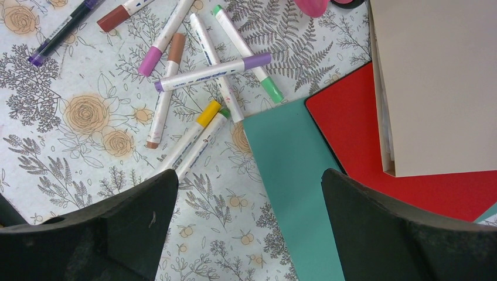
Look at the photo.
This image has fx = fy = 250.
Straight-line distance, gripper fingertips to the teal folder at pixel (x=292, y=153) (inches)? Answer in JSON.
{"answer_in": 6.0}
